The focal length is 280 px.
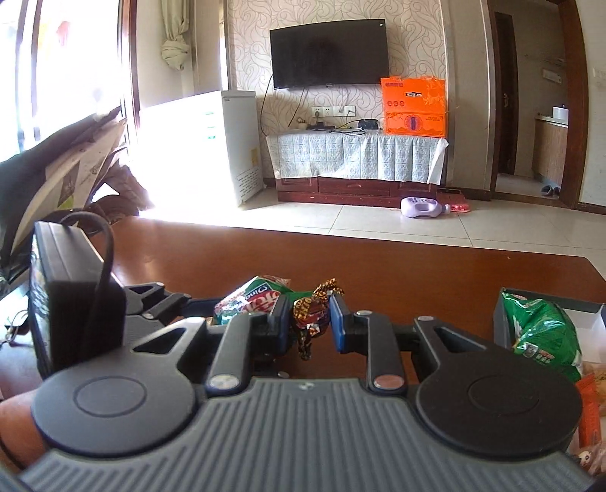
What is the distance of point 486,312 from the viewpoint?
306 mm

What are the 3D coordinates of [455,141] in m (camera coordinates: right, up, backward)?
(1.163, 0.731, -1.929)

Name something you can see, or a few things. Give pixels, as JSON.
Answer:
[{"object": "brown-and-gold twist-wrapped candy", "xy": [309, 316]}]

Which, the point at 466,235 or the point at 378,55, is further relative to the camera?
the point at 378,55

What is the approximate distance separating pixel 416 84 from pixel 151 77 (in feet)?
7.424

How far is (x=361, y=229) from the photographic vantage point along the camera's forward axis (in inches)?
64.50

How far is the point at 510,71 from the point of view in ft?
7.775

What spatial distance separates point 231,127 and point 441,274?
6.095 ft

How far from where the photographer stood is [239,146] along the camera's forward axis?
2.021 metres

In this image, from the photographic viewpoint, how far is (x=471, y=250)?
448 millimetres

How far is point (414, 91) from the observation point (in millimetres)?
1512

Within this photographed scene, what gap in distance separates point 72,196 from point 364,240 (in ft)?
3.403

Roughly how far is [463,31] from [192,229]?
2324 mm

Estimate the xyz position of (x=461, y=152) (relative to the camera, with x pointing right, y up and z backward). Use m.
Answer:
(1.224, 0.651, -1.949)

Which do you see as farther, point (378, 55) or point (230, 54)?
point (230, 54)

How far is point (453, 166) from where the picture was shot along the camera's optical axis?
6.628 ft

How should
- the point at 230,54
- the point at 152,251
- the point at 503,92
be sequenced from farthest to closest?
the point at 503,92 > the point at 230,54 > the point at 152,251

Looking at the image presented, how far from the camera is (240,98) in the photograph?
194.3 centimetres
